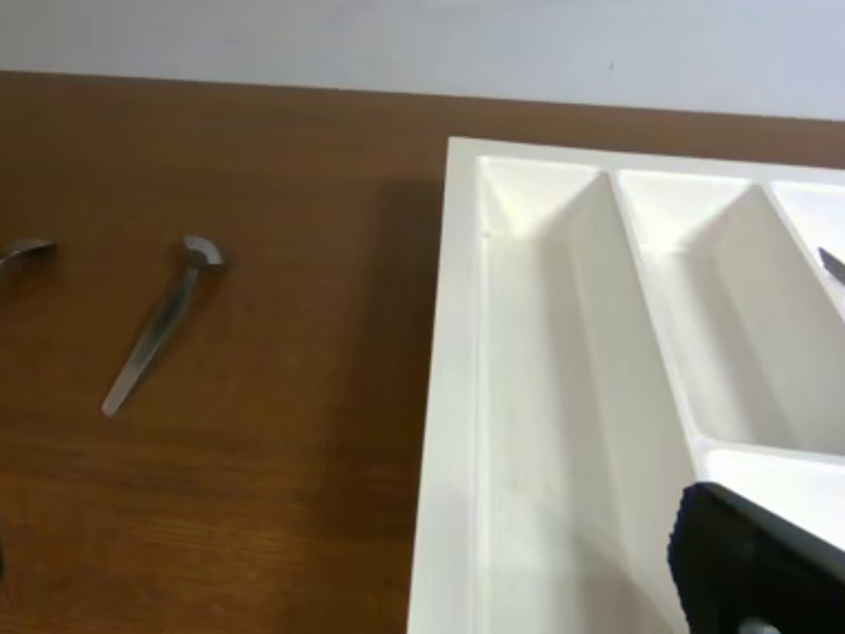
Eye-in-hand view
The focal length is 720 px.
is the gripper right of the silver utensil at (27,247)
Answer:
yes
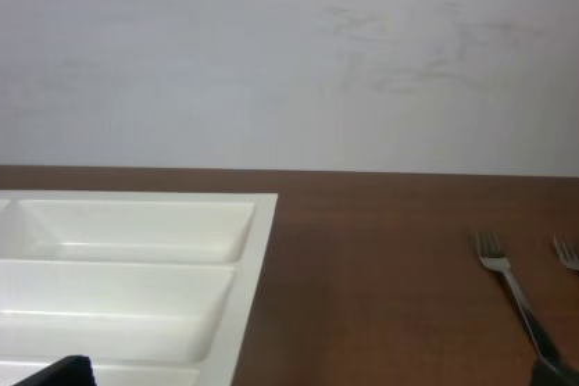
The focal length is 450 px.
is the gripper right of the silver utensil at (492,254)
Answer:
no
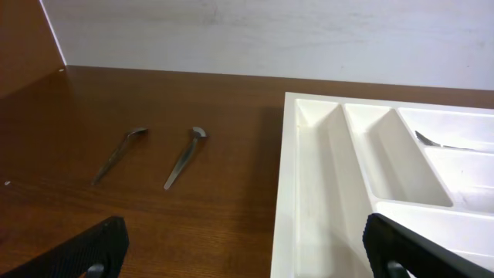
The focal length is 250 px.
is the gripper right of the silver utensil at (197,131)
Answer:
yes
